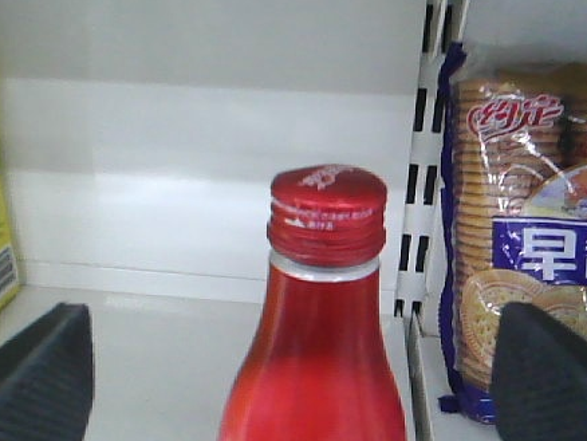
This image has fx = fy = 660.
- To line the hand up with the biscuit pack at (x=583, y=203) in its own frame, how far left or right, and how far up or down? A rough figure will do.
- right by 14 cm / down by 5 cm
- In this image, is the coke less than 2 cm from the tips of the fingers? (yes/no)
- no
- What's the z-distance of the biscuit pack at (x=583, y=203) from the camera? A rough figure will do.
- around 32 cm
